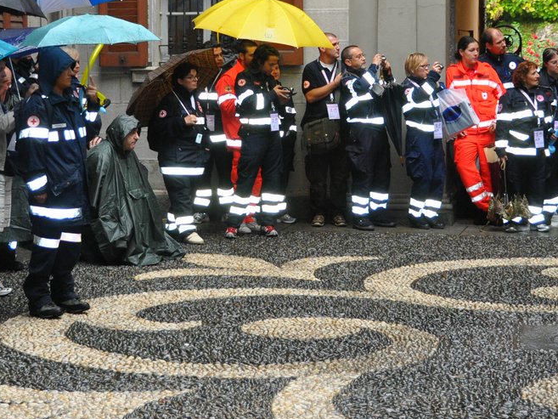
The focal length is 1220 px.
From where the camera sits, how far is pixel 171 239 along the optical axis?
33.7ft

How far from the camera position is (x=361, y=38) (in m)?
13.1

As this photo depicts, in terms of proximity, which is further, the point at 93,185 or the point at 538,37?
the point at 538,37

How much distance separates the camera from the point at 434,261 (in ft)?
32.7

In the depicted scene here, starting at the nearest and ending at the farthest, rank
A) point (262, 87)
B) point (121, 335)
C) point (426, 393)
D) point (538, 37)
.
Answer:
1. point (426, 393)
2. point (121, 335)
3. point (262, 87)
4. point (538, 37)

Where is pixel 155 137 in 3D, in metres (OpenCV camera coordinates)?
(-1.10, -0.64, 10.76)

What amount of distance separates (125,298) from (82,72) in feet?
14.6

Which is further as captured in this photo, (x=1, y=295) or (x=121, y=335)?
(x=1, y=295)

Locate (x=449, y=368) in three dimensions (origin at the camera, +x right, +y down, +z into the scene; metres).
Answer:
(0.88, 0.81, 6.36)

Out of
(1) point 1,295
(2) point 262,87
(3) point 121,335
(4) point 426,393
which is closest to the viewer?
(4) point 426,393

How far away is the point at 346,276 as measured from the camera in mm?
9212

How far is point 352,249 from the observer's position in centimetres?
1068

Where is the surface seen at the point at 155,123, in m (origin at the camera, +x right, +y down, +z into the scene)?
(-1.10, -0.76, 10.76)

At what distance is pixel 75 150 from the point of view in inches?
293

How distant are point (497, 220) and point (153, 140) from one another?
147 inches

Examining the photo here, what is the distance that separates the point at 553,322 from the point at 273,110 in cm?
473

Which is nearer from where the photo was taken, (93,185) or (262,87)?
(93,185)

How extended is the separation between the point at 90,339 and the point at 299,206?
6.42 metres

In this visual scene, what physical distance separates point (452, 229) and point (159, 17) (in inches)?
160

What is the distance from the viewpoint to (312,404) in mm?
5653

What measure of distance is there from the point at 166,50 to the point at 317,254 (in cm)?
422

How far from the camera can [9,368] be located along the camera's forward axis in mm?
6341

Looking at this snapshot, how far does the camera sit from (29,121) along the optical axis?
24.1ft
